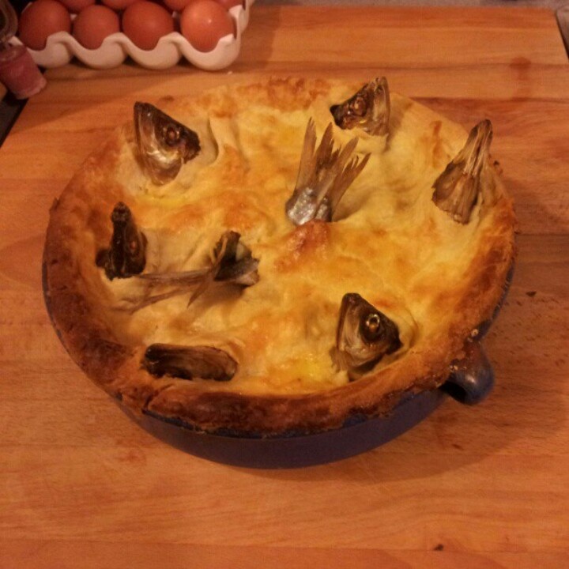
Measured from the camera, the pie @ 277,255 is 68 cm away.
The width of the pie @ 277,255 is 30 cm.
A straight line from the pie @ 277,255 to the brown egg @ 95,25 would be 36 cm long.
Measured across, the brown egg @ 95,25 comes to 4 cm.
The camera depth at the dish handle @ 470,375 is 61 cm.
